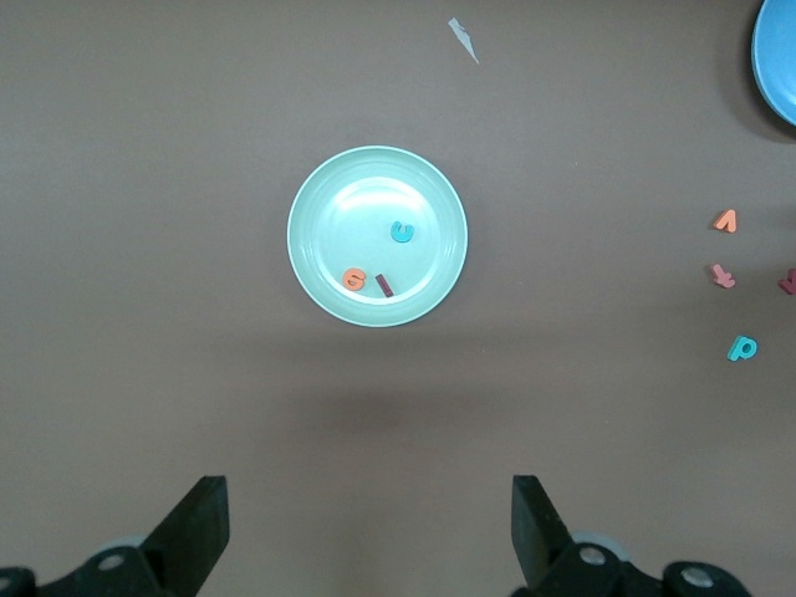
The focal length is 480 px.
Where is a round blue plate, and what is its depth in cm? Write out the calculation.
Location: (366, 189)
Edges: (287, 236), (467, 236)
Span in pixels = 467 − 287 = 180 px
Actual span ≈ 19.6 cm
Depth = focal length × actual span ÷ span in pixels = 480 × 19.6 ÷ 180 = 52.3 cm
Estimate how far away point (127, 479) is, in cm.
59.3
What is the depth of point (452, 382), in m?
0.577
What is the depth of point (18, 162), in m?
0.538
